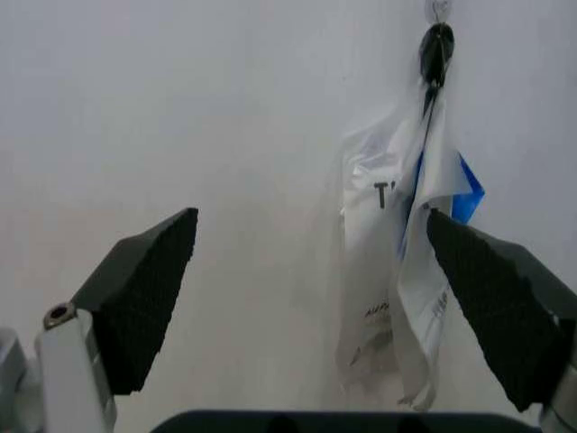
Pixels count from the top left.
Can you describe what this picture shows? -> A gripper with two dark, textured fingers is positioned over a pale surface, with a crumpled white plastic bag with some printing and a bit of blue near its right finger.
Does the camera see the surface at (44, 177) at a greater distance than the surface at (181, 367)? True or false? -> false
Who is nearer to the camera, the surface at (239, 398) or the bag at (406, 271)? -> the bag at (406, 271)
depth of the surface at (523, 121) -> around 486 mm
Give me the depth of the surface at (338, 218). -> around 476 mm
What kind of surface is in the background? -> It is a plain, pale, off-white surface.
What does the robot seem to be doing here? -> Handling a plastic bag
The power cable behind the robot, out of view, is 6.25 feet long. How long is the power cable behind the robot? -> The power cable is 6.25 feet long.
